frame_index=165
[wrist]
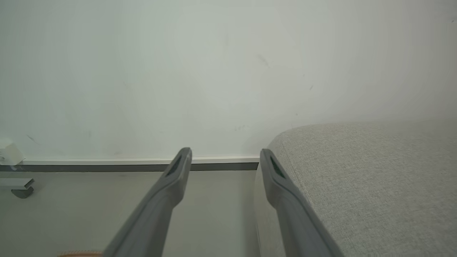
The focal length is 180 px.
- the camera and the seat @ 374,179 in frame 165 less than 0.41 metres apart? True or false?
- true
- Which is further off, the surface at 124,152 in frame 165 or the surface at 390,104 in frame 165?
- the surface at 124,152 in frame 165
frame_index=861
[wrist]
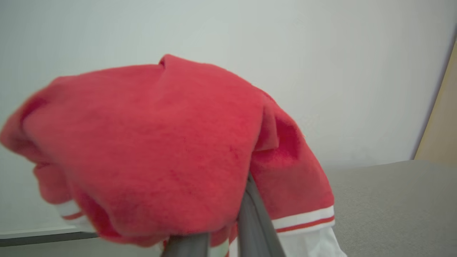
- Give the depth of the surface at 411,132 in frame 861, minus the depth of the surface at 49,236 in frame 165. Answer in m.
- 0.412 metres
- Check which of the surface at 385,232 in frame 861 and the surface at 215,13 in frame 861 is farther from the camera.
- the surface at 215,13 in frame 861
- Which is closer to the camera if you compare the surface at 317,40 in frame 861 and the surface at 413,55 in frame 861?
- the surface at 317,40 in frame 861
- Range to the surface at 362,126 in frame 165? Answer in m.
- around 0.320 metres
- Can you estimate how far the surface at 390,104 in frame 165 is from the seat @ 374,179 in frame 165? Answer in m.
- around 0.531 metres
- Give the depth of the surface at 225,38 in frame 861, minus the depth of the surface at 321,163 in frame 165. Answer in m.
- 0.308 metres
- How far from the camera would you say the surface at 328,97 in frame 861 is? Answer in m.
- around 0.722 metres
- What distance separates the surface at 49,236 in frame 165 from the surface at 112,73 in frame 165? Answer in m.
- around 0.532 metres
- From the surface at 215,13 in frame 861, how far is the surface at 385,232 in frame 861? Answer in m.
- around 0.703 metres
